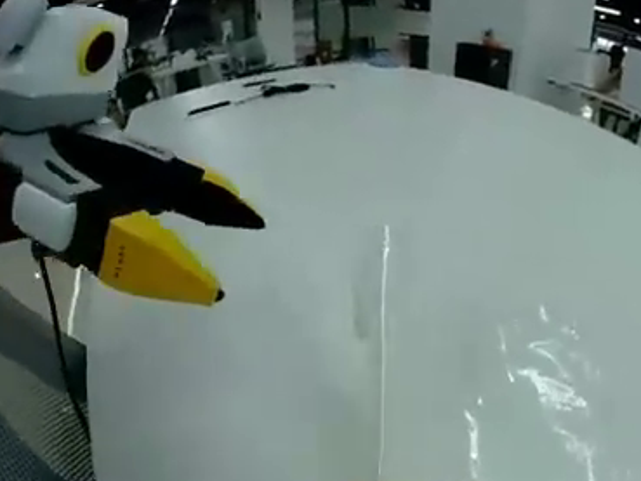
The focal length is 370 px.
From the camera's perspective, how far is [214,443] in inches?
7.03

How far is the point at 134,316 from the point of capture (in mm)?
274

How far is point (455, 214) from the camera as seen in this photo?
1.205 feet

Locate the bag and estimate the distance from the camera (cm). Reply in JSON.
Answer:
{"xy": [546, 407], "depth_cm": 17.3}

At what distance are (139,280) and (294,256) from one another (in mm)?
203

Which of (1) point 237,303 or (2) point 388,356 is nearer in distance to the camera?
(2) point 388,356

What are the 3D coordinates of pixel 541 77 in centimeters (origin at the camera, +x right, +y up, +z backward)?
(136.5, 116.1, -193.4)

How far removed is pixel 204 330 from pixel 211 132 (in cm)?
56.2

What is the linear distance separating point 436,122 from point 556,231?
41.1 centimetres

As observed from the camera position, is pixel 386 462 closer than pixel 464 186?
Yes

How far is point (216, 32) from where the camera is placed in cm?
442.6

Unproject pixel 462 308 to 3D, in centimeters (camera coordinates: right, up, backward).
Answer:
(10.4, -4.8, -25.1)

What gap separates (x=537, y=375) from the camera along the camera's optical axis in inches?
7.61

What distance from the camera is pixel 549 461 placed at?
144mm

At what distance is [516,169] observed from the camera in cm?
48.1

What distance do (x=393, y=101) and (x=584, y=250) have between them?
658 mm

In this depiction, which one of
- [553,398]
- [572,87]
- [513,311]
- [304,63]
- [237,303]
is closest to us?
[553,398]

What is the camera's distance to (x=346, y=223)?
0.36 meters
